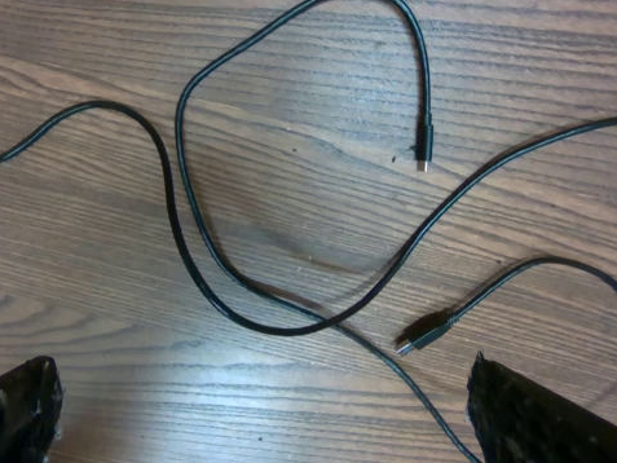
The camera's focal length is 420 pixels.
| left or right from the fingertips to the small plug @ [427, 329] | right |
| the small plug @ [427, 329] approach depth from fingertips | 16.3 cm |
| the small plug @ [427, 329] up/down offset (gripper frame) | down: 11.8 cm |
